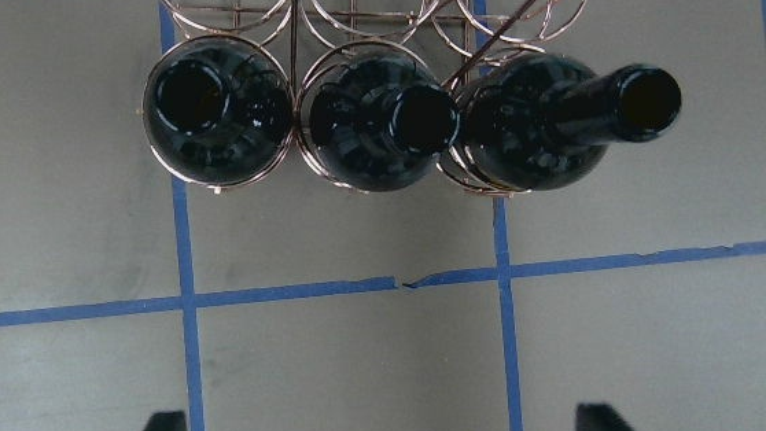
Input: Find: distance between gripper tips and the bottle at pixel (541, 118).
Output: 18.9 cm in a straight line.
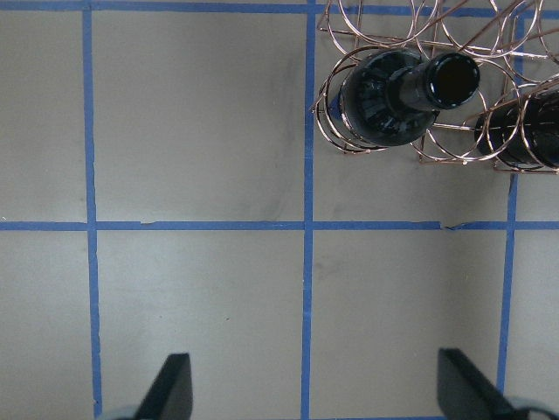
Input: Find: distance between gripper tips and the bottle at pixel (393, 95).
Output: 17.5 cm in a straight line.
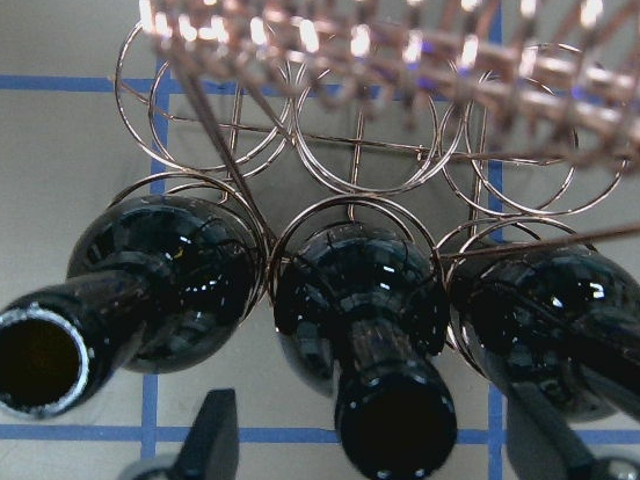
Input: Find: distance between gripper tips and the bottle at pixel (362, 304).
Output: 3.8 cm in a straight line.
